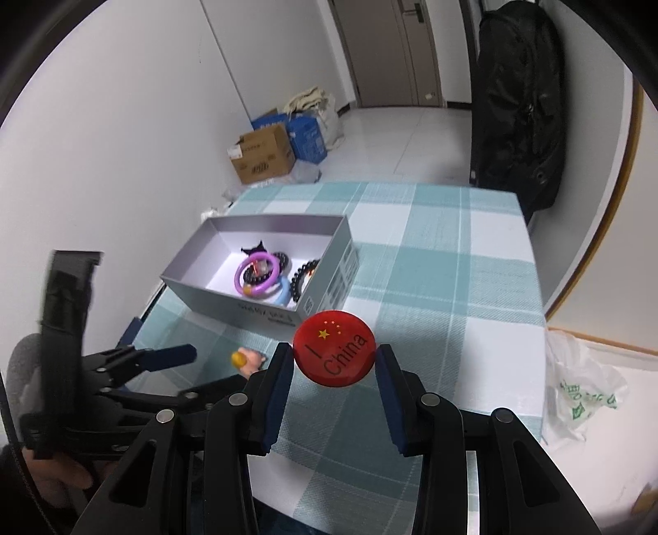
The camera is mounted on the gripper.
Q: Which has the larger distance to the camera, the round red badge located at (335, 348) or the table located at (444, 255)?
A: table
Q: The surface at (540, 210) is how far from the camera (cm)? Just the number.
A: 41.8
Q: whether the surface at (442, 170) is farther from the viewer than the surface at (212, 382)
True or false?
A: True.
